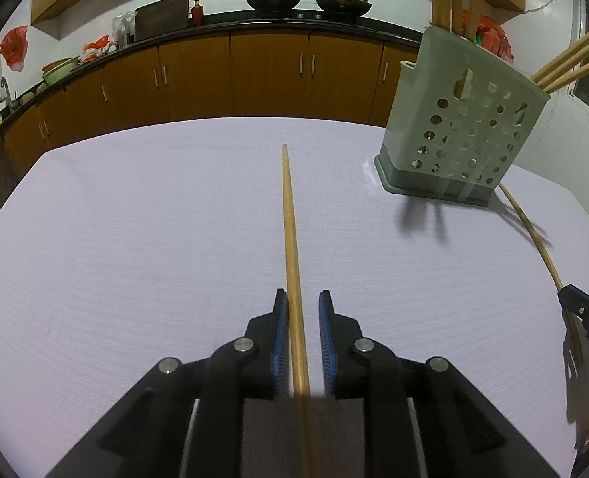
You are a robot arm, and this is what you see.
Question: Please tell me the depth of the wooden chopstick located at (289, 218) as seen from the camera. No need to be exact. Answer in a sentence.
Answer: The distance between the lens and the wooden chopstick located at (289, 218) is 7 inches.

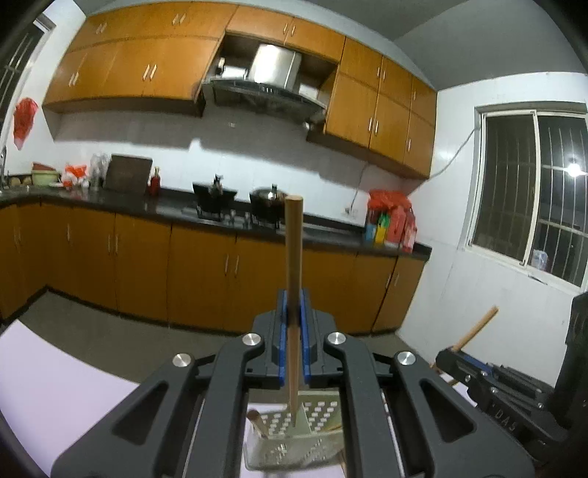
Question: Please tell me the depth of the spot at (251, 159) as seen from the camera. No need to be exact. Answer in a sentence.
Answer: The distance between the lens and the spot at (251, 159) is 67 inches.

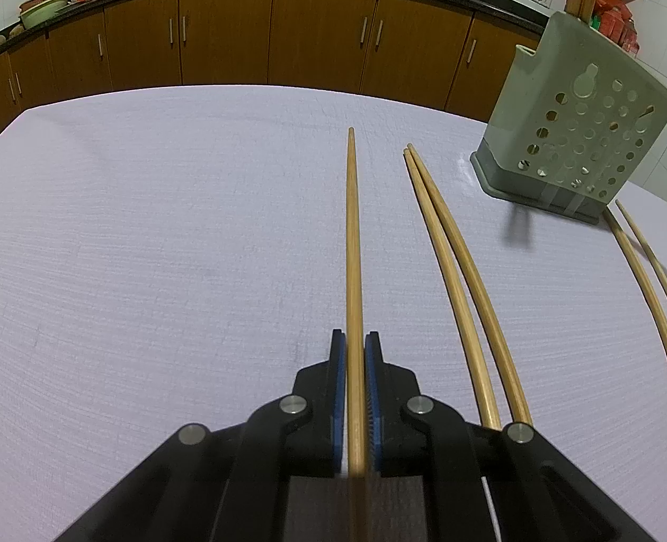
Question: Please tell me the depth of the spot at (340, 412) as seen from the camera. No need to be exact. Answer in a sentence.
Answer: The distance between the lens and the spot at (340, 412) is 3 inches.

